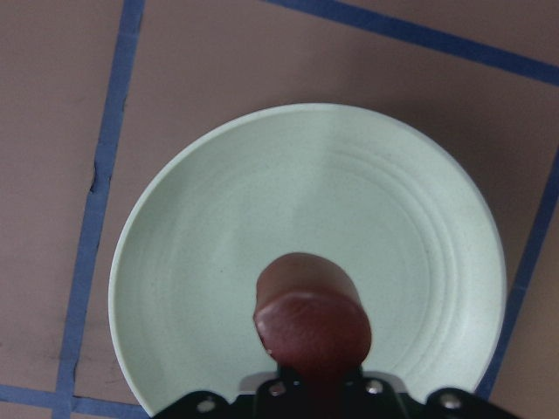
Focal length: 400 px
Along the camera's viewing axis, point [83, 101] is 0.203 m out.
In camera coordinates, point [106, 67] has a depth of 0.201 m.
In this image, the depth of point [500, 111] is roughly 0.218 m.
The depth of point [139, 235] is 0.196 m.
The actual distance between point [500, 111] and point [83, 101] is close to 0.218 m.
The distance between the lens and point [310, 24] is 0.204 m.
